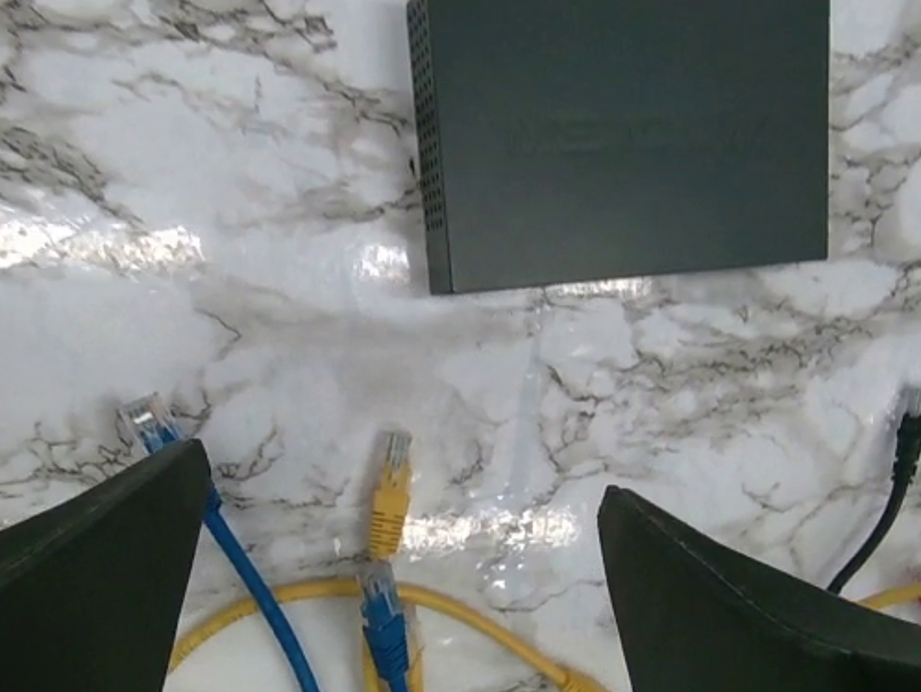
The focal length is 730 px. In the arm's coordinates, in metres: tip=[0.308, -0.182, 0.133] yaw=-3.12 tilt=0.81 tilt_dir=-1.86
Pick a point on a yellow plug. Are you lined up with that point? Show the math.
Yellow plug: pixel (579, 687)
Where the gripper would land, going straight down: (310, 436)
Gap right in the image: about 0.108 m
Gap up in the image: about -0.108 m
Image right, in the arm's axes = (cos(yaw), sin(yaw)) = (cos(-3.12), sin(-3.12)) = (-1.000, -0.022)
Image up, in the arm's axes = (-sin(yaw), cos(yaw)) = (0.022, -1.000)
Move = gap right * image right + gap up * image up = 0.108 * (-1.000, -0.022) + (-0.108) * (0.022, -1.000) = (-0.110, 0.106) m
New position = tip + move = (0.308, -0.182) + (-0.110, 0.106) = (0.198, -0.076) m
Length of the move = sqrt((-0.110)^2 + 0.106^2) = 0.153 m
Lined up (within 0.02 m)? 0.153 >= 0.02, so no
